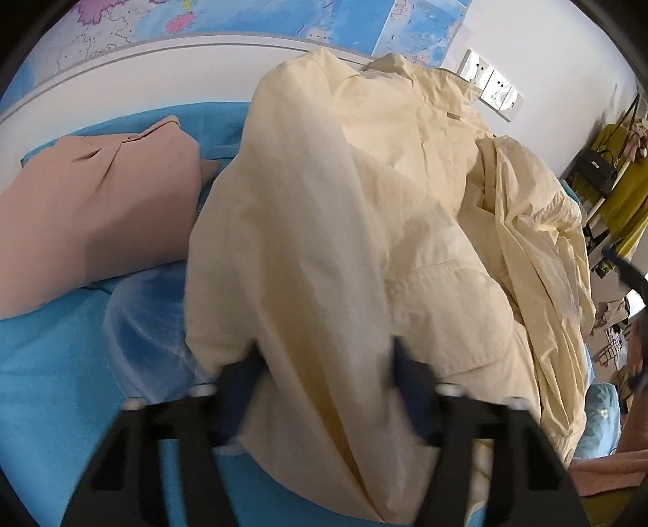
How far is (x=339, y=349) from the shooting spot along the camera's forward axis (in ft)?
0.309

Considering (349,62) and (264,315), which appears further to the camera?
(349,62)

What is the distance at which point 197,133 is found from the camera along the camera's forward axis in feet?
0.875

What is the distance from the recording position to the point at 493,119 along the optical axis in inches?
16.26

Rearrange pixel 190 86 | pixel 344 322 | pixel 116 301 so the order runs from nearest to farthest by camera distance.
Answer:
pixel 344 322, pixel 116 301, pixel 190 86

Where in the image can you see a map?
[242, 16]

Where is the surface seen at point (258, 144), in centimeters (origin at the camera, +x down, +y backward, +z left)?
(-6.6, -11.1, 3.3)

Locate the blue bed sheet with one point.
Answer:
(48, 365)

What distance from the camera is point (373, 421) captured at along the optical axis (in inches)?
3.43

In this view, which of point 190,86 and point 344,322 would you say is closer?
point 344,322

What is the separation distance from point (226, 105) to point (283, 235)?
310mm

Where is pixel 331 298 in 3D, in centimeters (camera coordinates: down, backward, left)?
(0.9, -9.8, -0.3)

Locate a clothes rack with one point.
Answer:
[595, 208]

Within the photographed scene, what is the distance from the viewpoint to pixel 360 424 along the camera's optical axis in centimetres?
8.8

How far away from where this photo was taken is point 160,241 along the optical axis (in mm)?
162

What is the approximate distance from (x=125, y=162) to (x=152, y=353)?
161 millimetres

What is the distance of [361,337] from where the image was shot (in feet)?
0.315

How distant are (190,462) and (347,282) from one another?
0.273 feet

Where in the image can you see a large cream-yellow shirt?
[364, 211]

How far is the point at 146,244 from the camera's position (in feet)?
0.507

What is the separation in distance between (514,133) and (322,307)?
0.771 m

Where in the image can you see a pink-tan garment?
[93, 211]
